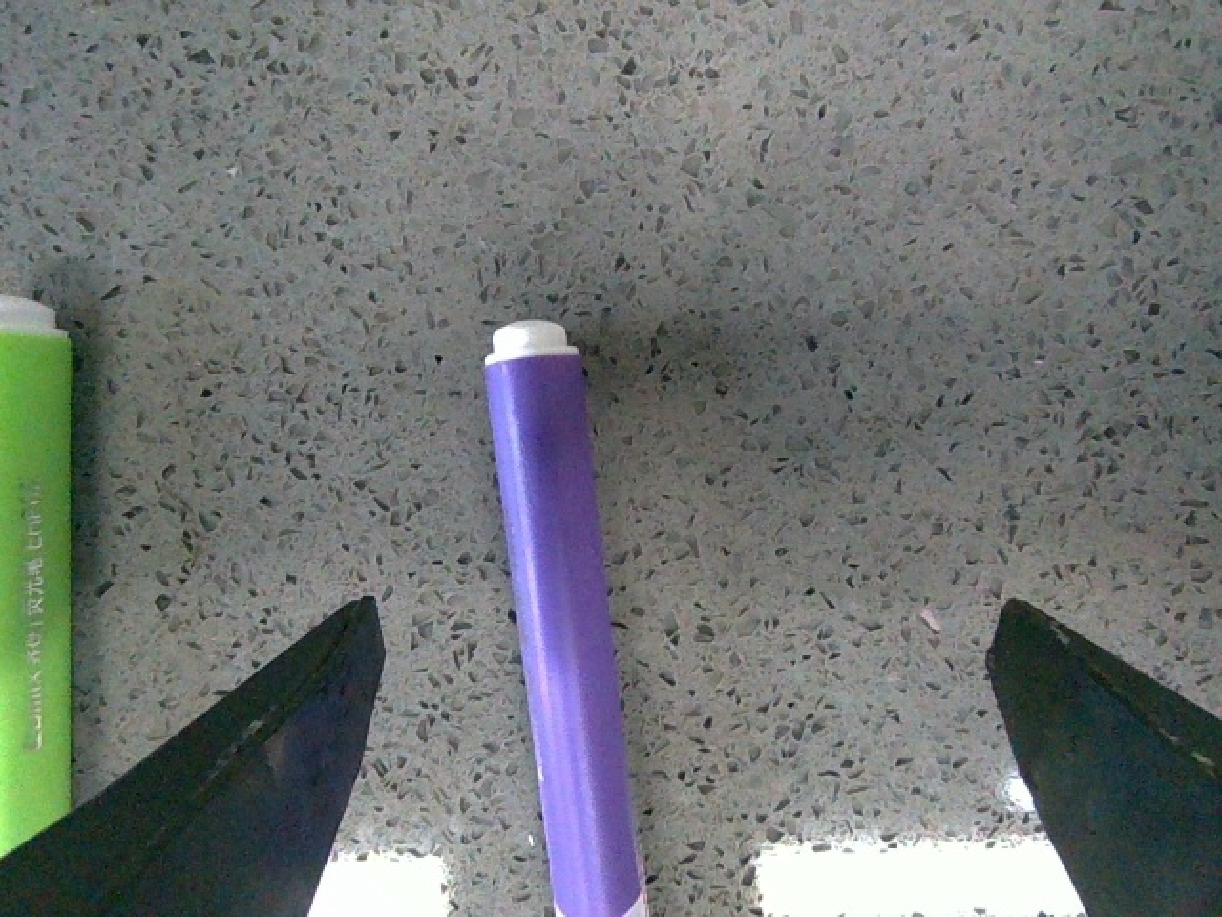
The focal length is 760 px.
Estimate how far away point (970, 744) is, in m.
0.136
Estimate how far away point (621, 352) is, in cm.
13.4
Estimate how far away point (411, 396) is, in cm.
13.5
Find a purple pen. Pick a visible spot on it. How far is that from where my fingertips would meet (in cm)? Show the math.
Where the fingertips would meet: pixel (677, 630), depth ≈ 10.2 cm
Purple pen: pixel (531, 371), depth ≈ 12.1 cm
Ahead = object depth − fingertip depth = 12.1 − 10.2 = 1.9 cm
Right of the fingertips ≈ -2.1 cm
Down from the fingertips ≈ -3.7 cm
Total distance = √(ahead² + right² + down²) = √(1.9² + (-2.1)² + (-3.7)²) = 4.7 cm
